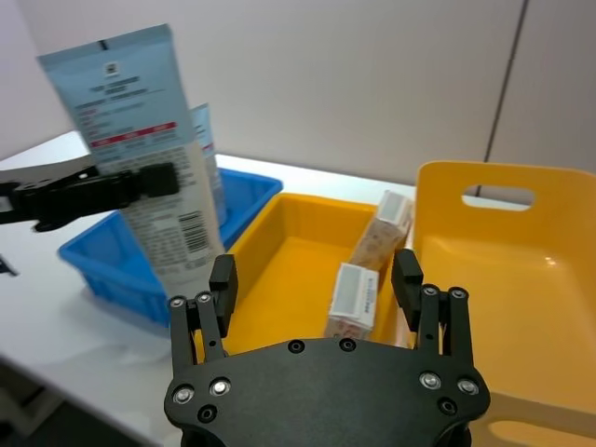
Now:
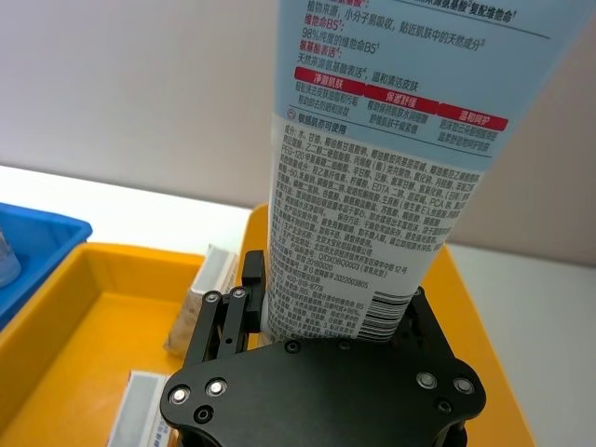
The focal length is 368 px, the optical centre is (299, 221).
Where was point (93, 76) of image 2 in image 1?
[280, 71]
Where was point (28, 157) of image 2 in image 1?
[221, 144]
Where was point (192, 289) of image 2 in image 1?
[376, 218]
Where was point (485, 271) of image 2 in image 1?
out of view
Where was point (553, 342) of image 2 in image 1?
out of view
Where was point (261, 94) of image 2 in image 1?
[423, 71]
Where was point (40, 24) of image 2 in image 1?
[248, 35]
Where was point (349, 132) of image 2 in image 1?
moved
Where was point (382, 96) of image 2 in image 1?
moved
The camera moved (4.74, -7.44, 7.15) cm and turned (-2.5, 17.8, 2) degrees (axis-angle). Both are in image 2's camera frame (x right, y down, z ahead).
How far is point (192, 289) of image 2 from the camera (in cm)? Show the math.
Same point in image 1: (376, 218)
Lens distortion: small
Without the rotation = (376, 218) rotated by (2.5, -17.8, -2) degrees = (260, 201)
Parallax in y = 201 − 289 = -88 px
Pixels from centre = 201 − 221 = -20 px
Depth = (focal length × move down − pixels from centre × move ahead) ÷ parallax = (368 × (-7.44) − (-20) × 7.15) ÷ (-88) = (-2737.92 − (-143)) ÷ (-88) = -2594.92 ÷ (-88) = 29.5 cm
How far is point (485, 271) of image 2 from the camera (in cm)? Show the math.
Same point in image 1: out of view, so can't triangulate
Estimated depth ≈ 47.2 cm
